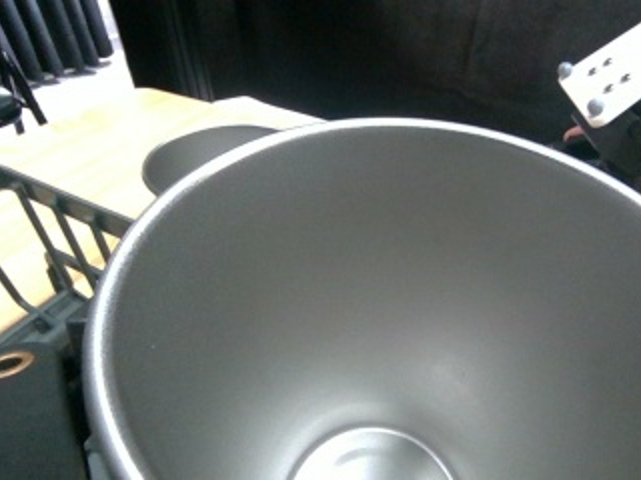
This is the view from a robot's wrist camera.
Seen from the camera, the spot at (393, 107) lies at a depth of 1230 mm.
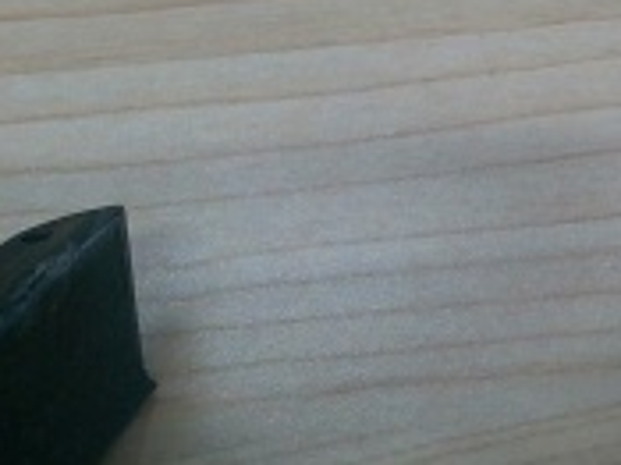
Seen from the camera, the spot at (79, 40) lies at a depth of 125 mm.
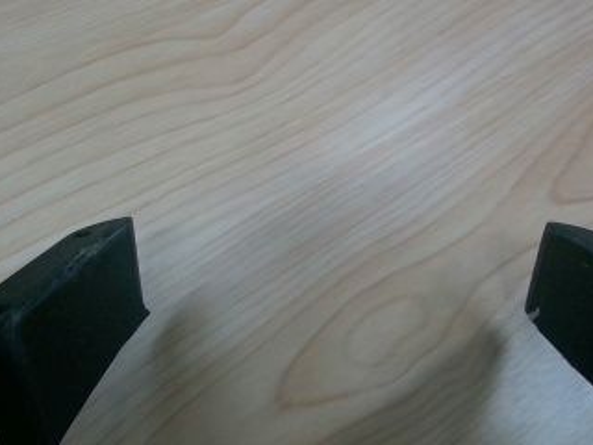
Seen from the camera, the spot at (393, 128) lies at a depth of 131 mm.
